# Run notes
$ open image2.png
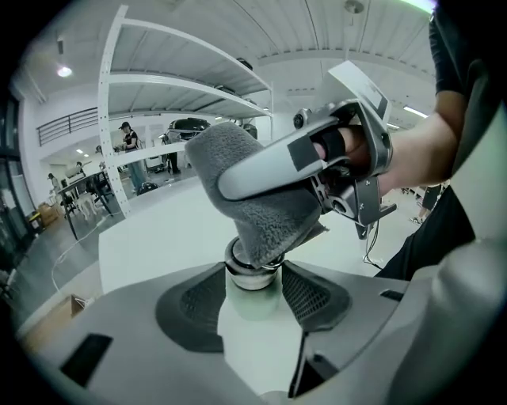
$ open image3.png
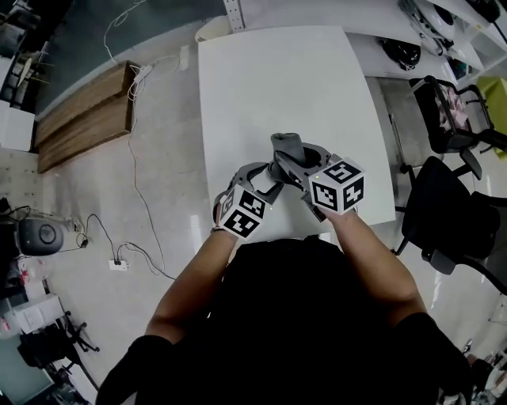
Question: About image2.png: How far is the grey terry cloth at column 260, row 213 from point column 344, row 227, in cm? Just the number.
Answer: 34.5

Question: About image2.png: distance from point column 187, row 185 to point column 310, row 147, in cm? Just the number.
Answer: 122.6

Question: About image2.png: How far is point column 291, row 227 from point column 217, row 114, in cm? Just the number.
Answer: 186.9

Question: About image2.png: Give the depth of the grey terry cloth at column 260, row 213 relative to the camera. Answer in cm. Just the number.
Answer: 11.2

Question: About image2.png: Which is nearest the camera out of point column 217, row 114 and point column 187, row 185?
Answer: point column 187, row 185

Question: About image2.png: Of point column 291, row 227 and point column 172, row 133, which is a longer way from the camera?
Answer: point column 172, row 133

